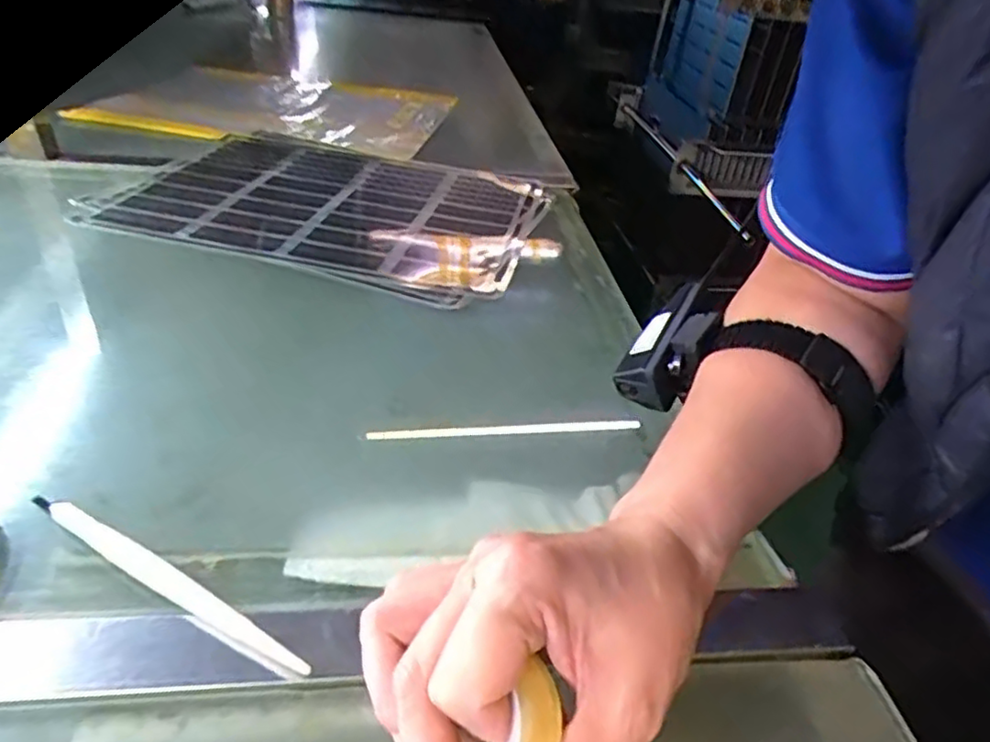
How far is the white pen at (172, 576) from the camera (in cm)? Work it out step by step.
Opposite edges: (42, 497), (307, 675)
True span across the view ≈ 12.6 cm
Span in the image = √((307 - 42)² + (675 - 497)²) = 319 px
Focal length ≈ 650 px
Distance = focal length · true span / span in the image = 650 · 12.6 / 319 = 25.7 cm
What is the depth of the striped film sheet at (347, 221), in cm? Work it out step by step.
Opposite edges: (139, 184), (558, 255)
True span across the view ≈ 37.4 cm
Span in the image = √((558 - 139)² + (255 - 184)²) = 425 px
Distance = focal length · true span / span in the image = 650 · 37.4 / 425 = 57.2 cm
